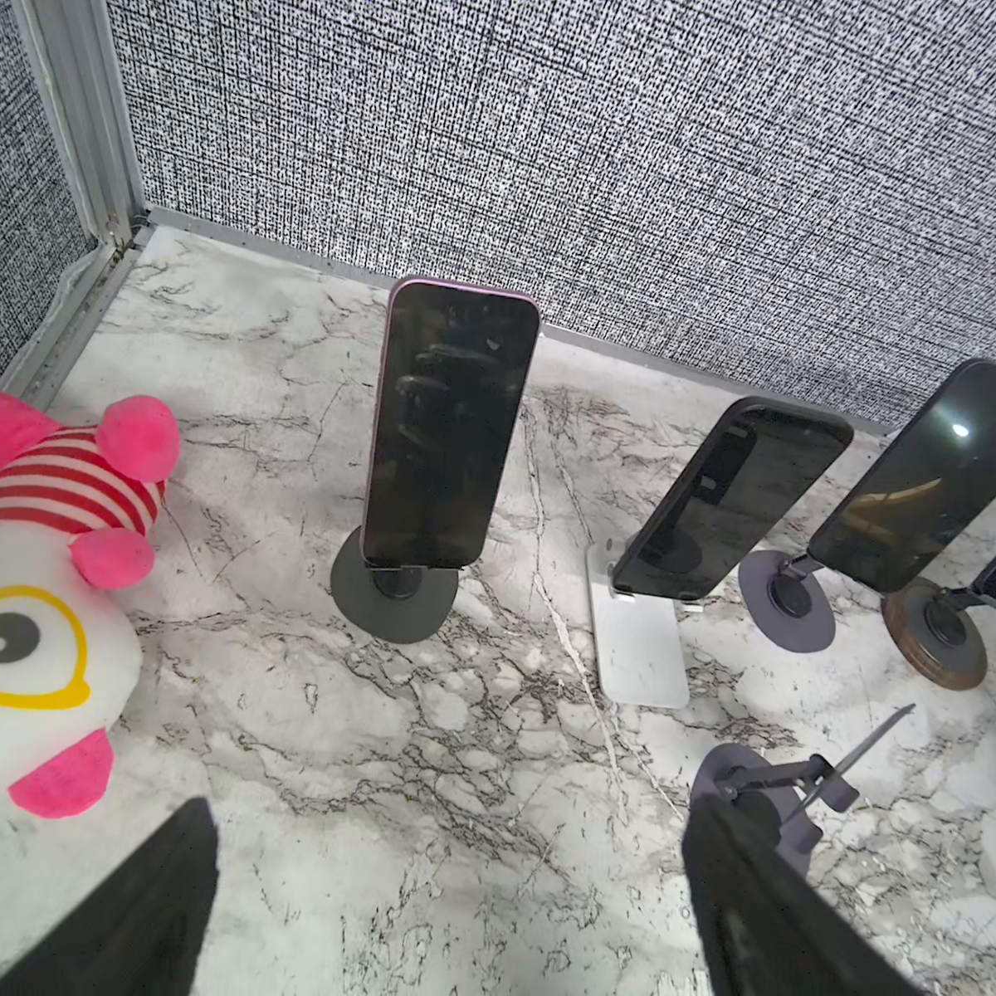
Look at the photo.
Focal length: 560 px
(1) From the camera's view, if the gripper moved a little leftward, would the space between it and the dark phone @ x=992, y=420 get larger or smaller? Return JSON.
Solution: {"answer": "larger"}
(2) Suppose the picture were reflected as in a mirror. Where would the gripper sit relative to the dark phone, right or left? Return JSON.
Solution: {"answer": "right"}
